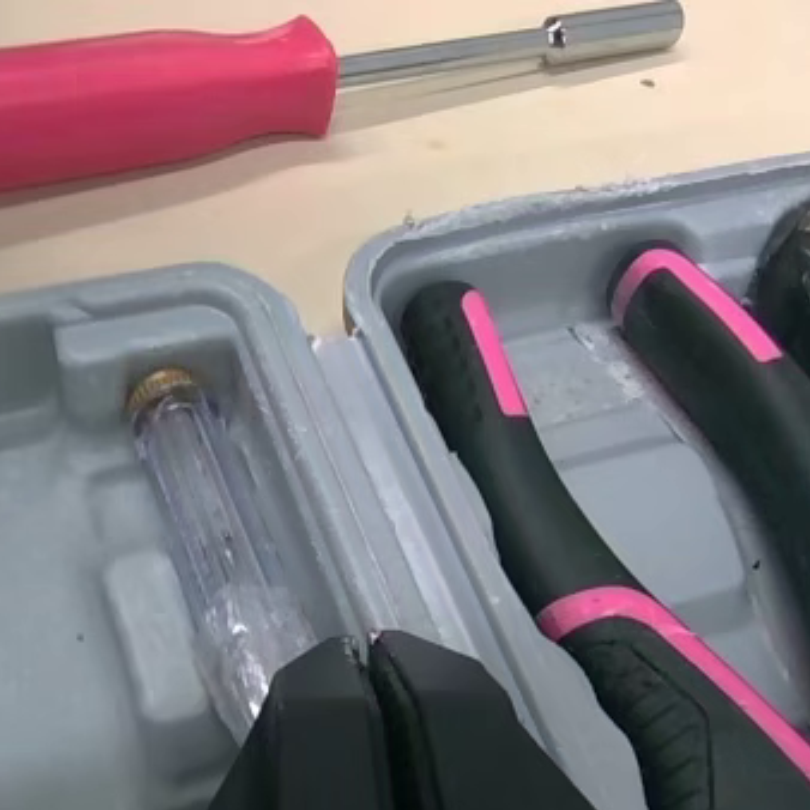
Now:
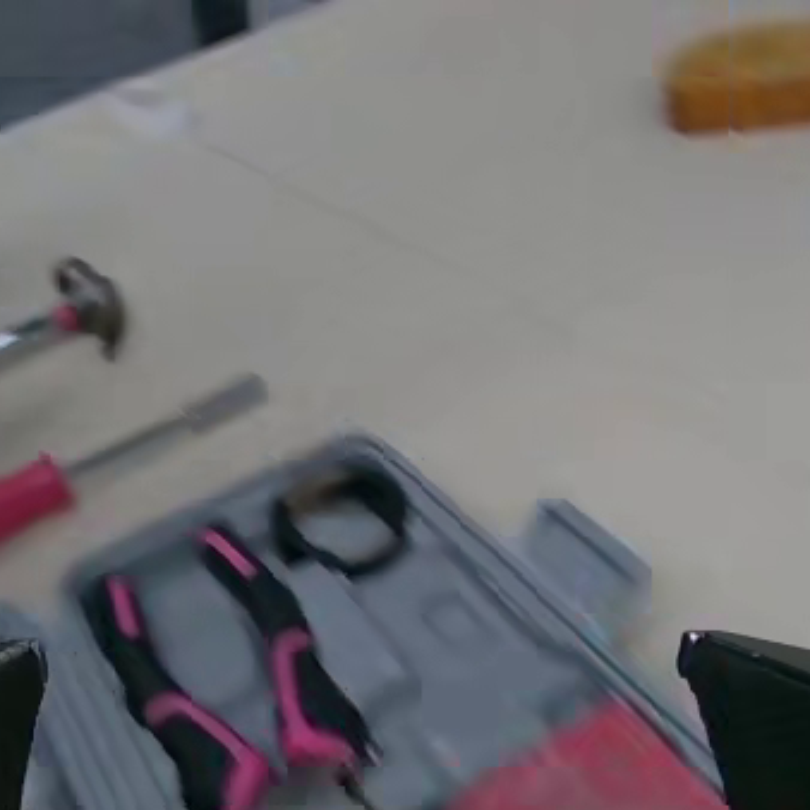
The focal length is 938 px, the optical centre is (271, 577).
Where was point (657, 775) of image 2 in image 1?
out of view
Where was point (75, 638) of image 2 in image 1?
[389, 405]
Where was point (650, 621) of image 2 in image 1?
out of view
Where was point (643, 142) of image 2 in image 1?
out of view
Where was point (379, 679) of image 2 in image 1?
out of view
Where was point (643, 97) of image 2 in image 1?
out of view
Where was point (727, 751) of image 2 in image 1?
on the gripper
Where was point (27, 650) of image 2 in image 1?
on the gripper
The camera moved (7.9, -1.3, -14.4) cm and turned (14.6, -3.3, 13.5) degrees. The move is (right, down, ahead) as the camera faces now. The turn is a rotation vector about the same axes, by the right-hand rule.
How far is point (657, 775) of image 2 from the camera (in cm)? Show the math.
In image 1: out of view, so can't triangulate
Depth ≈ 20.9 cm
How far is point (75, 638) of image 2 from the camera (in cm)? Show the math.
In image 1: (389, 405)
Lens distortion: small
Without the rotation = (389, 405) rotated by (-14.6, 3.3, -13.5) degrees = (426, 615)
Disparity in x = 426 - 75 = 351 px
Pixels from centre = 426 - 271 = 155 px
Depth = (focal length × move right - pixels from centre × move ahead) / disparity = (938 × 7.9 - 155 × (-14.4)) / 351 = (7410.2 - (-2232)) / 351 = 9642.2 / 351 = 27.5 cm
